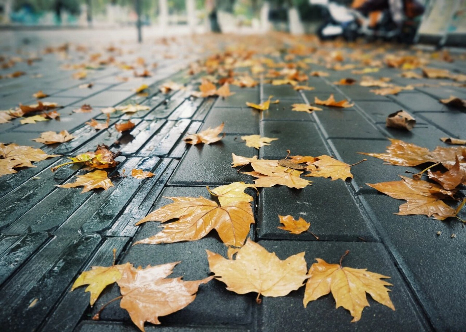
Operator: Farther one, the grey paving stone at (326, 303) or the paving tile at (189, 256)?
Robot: The paving tile
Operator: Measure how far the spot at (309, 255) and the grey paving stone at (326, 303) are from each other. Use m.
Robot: 0.084 metres
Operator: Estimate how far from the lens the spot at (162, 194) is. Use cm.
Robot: 68.7 centimetres
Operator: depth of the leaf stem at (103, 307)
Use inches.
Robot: 17.5 inches
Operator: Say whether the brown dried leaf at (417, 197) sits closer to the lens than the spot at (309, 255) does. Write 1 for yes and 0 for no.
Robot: 0
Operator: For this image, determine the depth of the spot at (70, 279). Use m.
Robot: 0.492 metres
